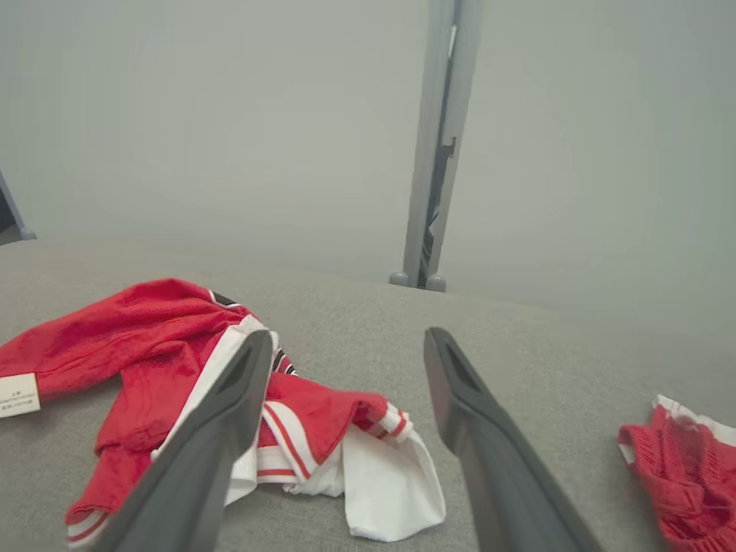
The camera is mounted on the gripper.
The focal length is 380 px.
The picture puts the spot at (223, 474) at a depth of 7 centimeters.
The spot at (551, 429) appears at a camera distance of 29 centimeters.
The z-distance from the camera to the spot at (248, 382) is 8 centimeters.
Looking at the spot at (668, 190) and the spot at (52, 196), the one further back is the spot at (52, 196).
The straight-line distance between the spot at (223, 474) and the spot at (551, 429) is 29 centimeters.
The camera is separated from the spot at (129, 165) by 78 centimeters.
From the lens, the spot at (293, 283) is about 48 centimeters away.
